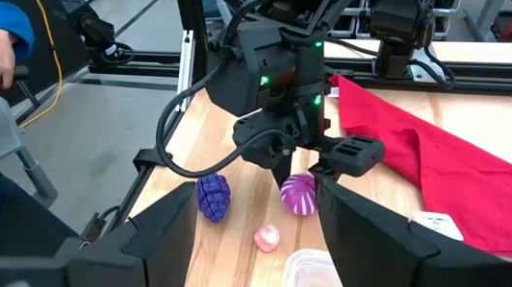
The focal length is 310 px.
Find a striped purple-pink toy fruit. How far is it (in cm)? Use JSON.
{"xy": [298, 200], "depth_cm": 38.0}
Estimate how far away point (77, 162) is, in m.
1.69
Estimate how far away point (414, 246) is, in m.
0.06
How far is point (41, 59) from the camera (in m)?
2.14
